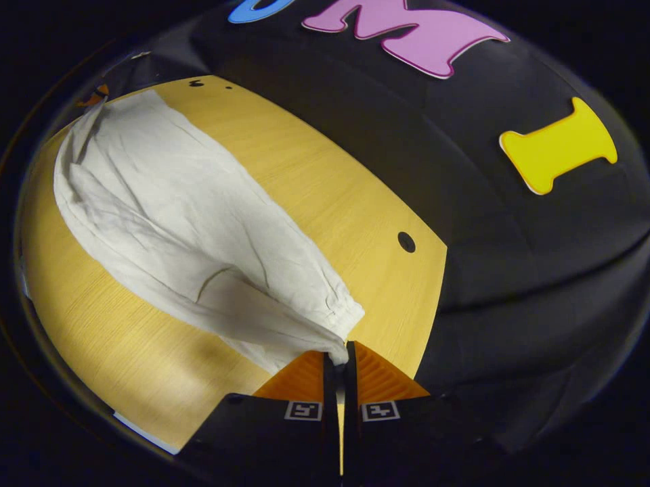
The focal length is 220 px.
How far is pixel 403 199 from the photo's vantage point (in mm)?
530

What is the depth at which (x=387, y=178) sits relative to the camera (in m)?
0.511

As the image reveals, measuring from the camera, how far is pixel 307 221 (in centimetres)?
34.9

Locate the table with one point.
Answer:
(319,182)

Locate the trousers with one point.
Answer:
(183, 216)

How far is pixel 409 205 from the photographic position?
535 millimetres
